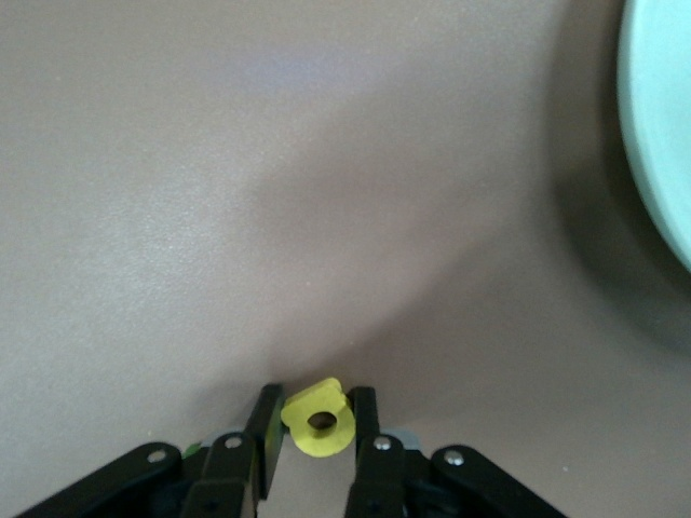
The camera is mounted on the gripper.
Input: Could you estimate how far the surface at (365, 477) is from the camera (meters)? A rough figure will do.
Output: 0.10m
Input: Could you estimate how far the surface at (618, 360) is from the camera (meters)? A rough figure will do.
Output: 0.16m
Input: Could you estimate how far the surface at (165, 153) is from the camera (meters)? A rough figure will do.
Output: 0.15m
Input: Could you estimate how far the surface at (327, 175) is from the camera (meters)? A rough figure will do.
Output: 0.15m
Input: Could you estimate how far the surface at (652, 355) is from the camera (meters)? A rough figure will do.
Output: 0.16m
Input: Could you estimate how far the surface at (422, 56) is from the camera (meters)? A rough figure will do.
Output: 0.14m
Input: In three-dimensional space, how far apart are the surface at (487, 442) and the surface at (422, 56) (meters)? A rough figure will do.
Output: 0.15m
